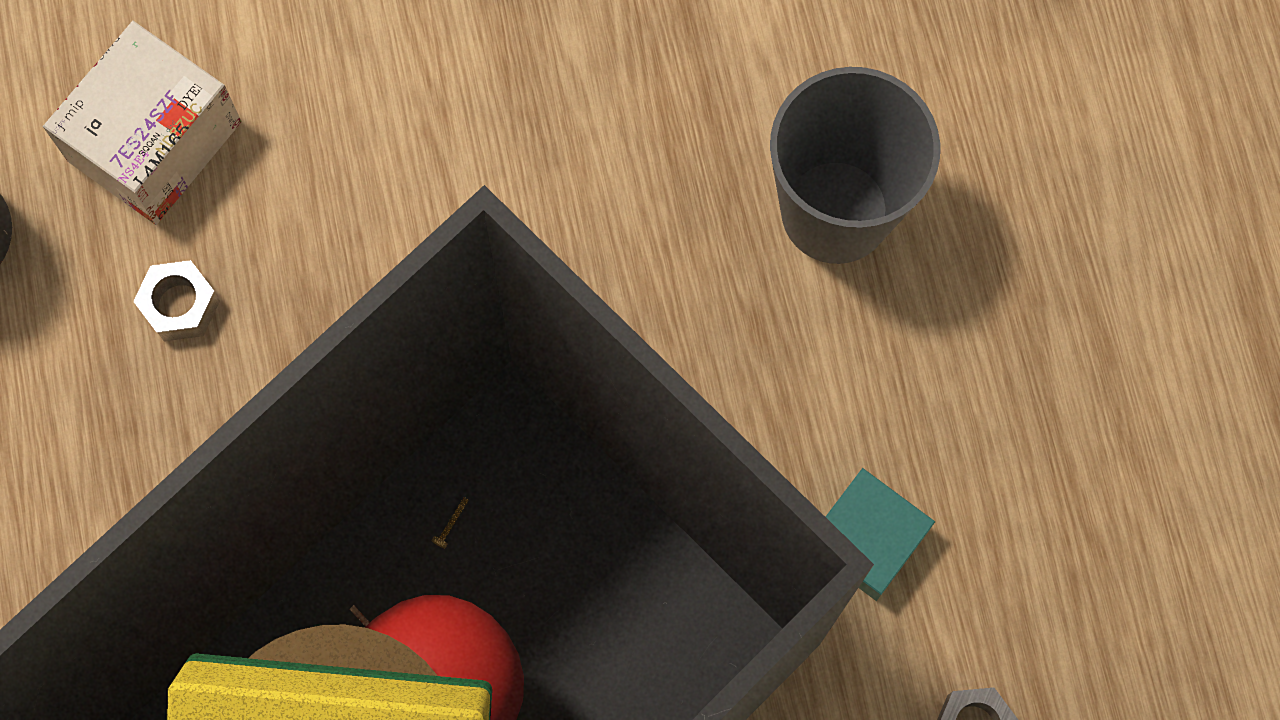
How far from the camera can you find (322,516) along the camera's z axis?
965 millimetres

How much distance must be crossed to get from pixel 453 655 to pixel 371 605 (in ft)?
0.422

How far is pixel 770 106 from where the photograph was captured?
1.055m

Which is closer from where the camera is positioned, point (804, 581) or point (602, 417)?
point (804, 581)

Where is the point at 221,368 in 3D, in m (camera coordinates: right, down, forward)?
(-0.195, 0.004, 1.019)

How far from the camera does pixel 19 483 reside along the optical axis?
1004 mm

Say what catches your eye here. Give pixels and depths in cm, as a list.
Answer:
- bolt (450, 525): 99.3 cm
- cup (851, 160): 103.9 cm

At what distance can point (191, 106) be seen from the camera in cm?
100.1

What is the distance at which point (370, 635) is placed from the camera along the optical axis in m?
0.850

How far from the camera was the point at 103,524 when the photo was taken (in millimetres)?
999

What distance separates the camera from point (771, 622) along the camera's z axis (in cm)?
98.8

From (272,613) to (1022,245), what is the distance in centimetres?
39.0

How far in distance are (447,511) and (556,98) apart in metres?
0.209

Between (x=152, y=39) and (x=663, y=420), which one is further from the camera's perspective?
(x=152, y=39)

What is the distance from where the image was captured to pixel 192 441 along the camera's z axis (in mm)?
1010

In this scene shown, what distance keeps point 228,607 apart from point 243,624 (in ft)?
0.095

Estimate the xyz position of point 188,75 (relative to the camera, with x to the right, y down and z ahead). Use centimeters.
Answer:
(-20.7, -13.1, 100.4)

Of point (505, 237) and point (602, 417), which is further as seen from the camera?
point (602, 417)
